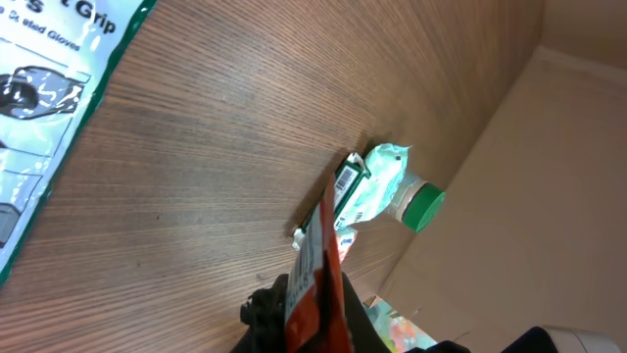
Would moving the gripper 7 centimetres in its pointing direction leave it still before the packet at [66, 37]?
no
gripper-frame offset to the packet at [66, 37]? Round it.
9 centimetres to the left, then 7 centimetres up, then 5 centimetres forward
